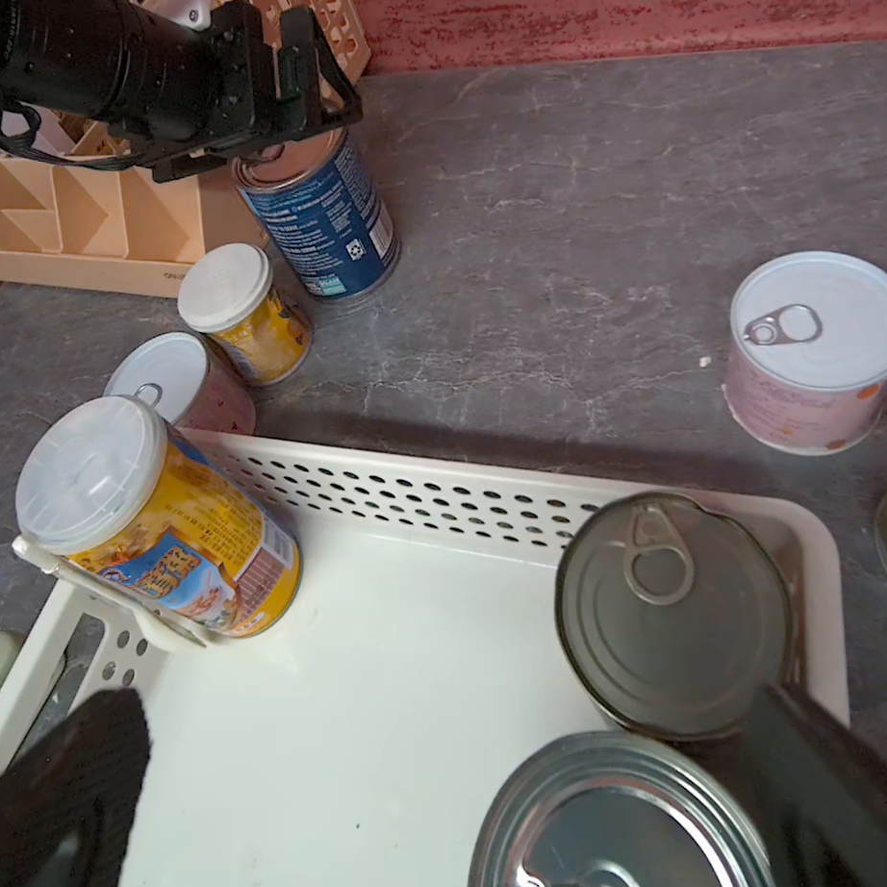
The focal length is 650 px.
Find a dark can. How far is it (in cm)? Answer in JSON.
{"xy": [307, 187], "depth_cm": 41.2}
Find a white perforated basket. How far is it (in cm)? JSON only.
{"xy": [340, 736], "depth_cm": 32.3}
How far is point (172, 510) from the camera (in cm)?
28.6
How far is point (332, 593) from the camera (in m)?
0.364
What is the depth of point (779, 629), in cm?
20.0
